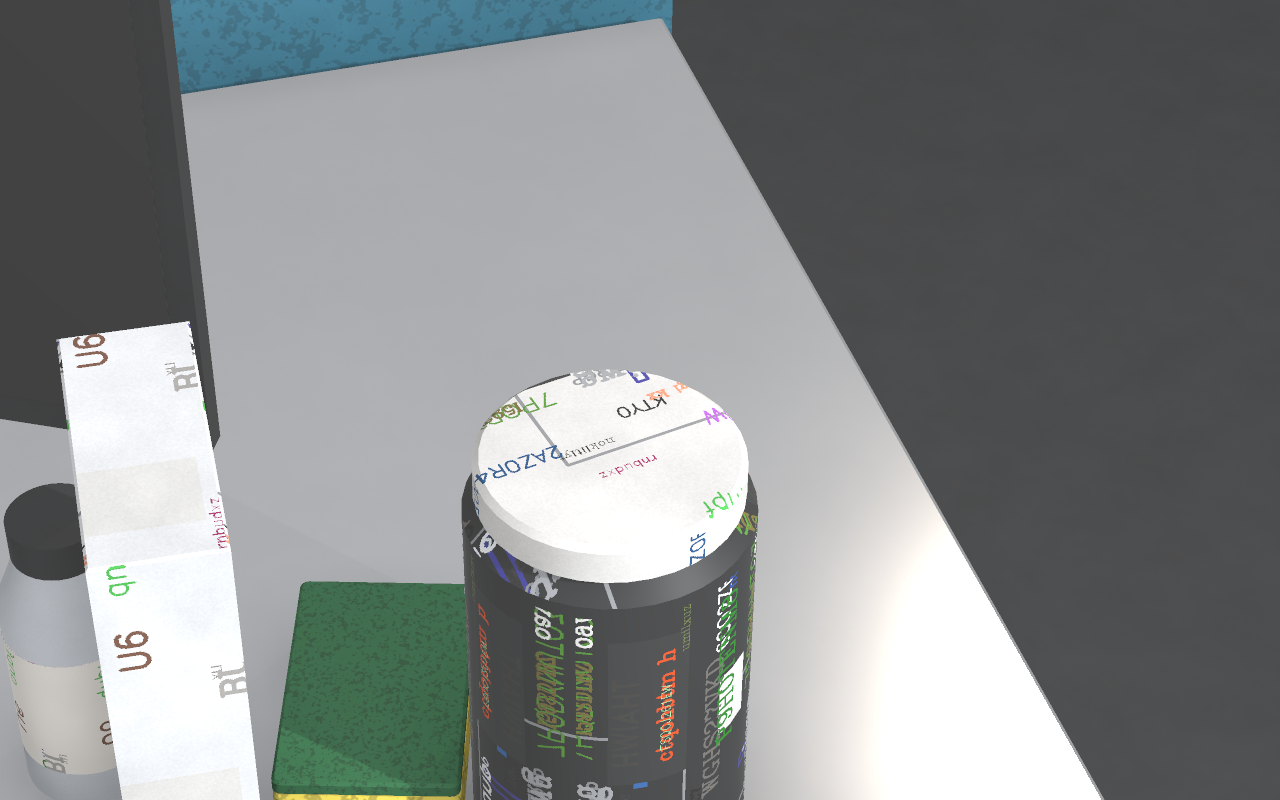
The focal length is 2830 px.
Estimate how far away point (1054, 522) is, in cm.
236.8
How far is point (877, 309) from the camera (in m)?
2.58
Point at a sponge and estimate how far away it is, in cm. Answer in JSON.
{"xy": [375, 694], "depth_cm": 92.2}
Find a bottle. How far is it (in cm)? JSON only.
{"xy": [55, 649], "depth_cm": 87.2}
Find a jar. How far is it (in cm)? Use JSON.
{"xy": [609, 593], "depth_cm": 80.2}
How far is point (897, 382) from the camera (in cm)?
250.4
